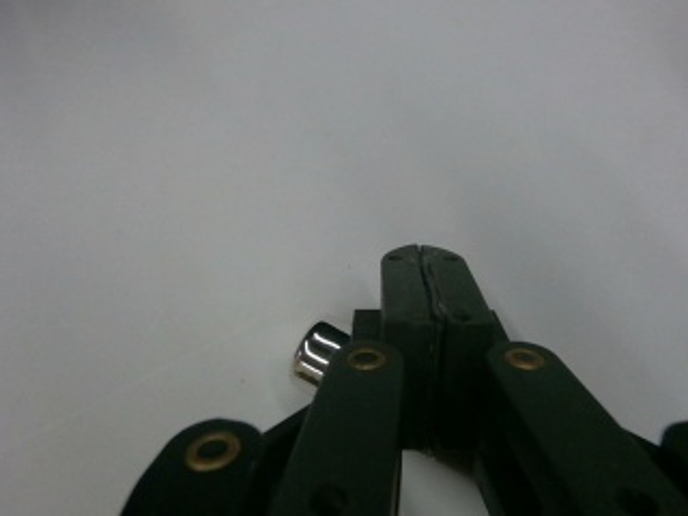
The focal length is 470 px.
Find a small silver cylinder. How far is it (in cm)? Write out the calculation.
Location: (314, 353)
Edges: (299, 375), (335, 326)
Apparent size = √((335 - 299)² + (375 - 326)²) = 61 px
True size ≈ 1.6 cm
Depth = focal length × true size / apparent size = 470 × 1.6 / 61 = 12.3 cm
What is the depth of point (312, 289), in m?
0.133
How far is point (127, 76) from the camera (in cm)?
17.1
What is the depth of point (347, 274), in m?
0.134
